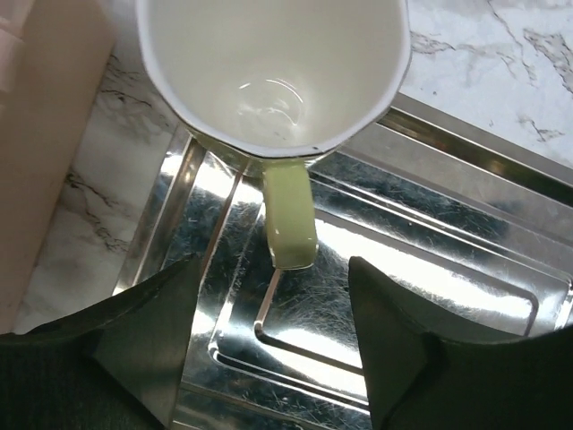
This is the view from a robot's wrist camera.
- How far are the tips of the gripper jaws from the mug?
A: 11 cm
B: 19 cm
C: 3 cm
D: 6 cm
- A
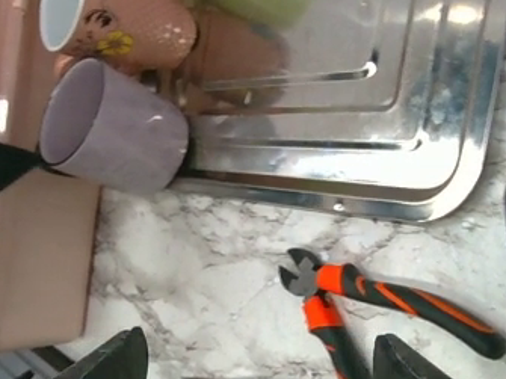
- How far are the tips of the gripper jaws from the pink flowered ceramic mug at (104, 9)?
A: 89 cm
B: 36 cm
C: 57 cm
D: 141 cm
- B
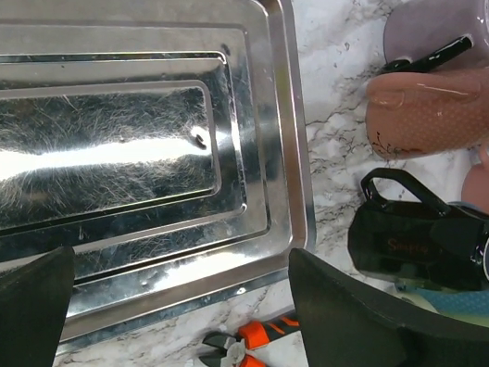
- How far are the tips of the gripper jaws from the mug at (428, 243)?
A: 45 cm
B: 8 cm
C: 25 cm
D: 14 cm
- C
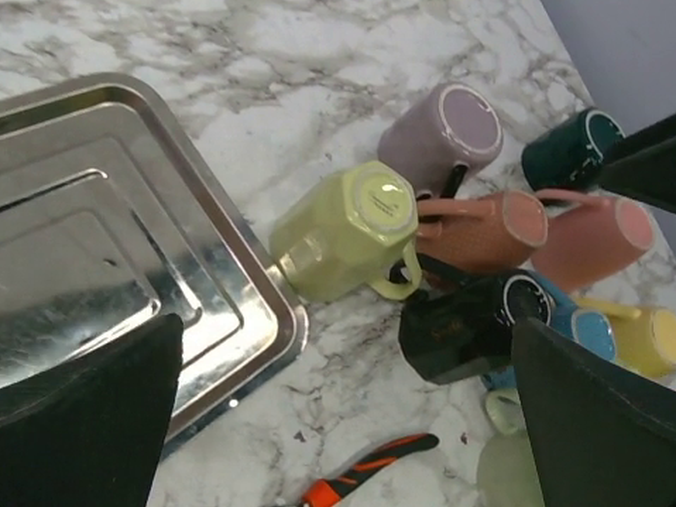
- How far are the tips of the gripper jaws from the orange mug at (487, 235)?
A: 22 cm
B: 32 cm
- B
